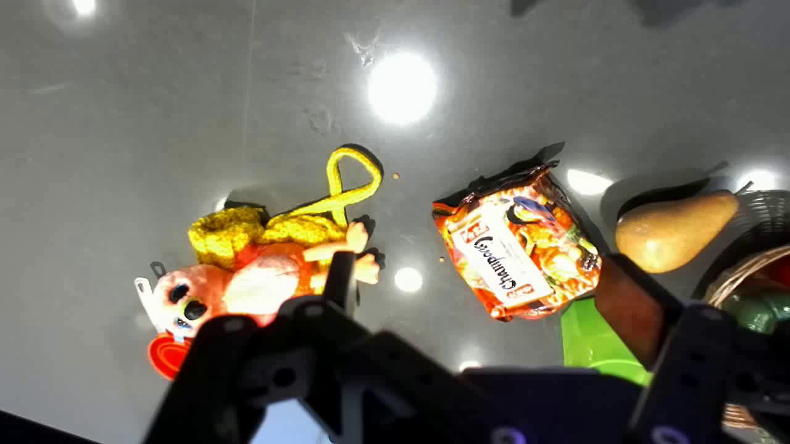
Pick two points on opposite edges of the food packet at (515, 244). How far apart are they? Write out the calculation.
Actual size ≈ 12.7 cm
Edge pixels: (458, 271), (574, 218)
Apparent size = √((574 - 458)² + (271 - 218)²) = 128 px
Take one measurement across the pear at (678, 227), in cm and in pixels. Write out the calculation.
Actual size ≈ 5.9 cm
Edge pixels: (673, 201), (685, 264)
Apparent size = √((685 - 673)² + (264 - 201)²) = 64 px
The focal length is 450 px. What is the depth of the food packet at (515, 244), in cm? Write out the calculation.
Depth = focal length · actual size / apparent size = 450 · 12.7 / 128 = 44.6 cm
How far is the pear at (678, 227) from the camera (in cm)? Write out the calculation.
Depth = focal length · actual size / apparent size = 450 · 5.9 / 64 = 41.5 cm
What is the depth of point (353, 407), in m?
0.10
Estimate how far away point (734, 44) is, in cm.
38.1
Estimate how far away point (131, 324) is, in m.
0.68
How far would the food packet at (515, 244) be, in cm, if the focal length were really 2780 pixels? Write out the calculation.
Depth = focal length · actual size / apparent size = 2780 · 12.7 / 128 = 275.8 cm
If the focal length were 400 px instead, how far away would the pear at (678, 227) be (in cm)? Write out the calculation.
Depth = focal length · actual size / apparent size = 400 · 5.9 / 64 = 36.9 cm
